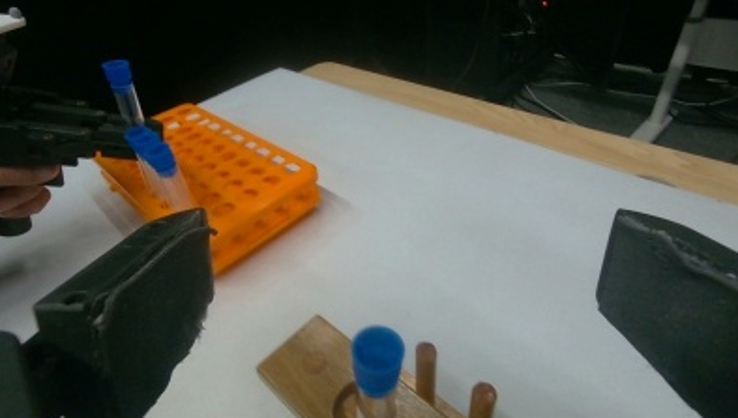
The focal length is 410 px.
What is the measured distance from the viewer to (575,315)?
26.5cm

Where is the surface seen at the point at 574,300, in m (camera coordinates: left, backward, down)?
(-0.137, -0.274, 0.061)

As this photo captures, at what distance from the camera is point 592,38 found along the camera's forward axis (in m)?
1.584

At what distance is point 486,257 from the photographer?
0.311m

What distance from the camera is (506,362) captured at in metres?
0.246

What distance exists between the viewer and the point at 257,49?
132.7cm

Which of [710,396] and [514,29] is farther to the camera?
[514,29]

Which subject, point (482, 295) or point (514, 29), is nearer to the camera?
point (482, 295)

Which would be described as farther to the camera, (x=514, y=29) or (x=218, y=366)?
(x=514, y=29)

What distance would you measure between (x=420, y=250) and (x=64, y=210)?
1.214 feet

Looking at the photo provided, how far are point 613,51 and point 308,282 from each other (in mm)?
1578

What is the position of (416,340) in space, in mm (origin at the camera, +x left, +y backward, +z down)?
(-31, -264, 85)

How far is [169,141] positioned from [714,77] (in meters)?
2.123

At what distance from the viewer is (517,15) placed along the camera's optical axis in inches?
68.60

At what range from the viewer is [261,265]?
32.8 cm

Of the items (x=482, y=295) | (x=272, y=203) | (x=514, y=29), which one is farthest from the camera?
(x=514, y=29)

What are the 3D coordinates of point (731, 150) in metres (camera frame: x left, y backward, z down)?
(-1.208, -1.365, -0.194)

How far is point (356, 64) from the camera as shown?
1688mm

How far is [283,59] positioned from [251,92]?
913 mm

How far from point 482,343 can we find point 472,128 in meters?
0.271

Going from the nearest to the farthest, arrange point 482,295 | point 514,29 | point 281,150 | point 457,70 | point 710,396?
point 710,396
point 482,295
point 281,150
point 457,70
point 514,29

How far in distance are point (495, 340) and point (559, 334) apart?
40 mm

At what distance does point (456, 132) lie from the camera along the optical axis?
0.455 m
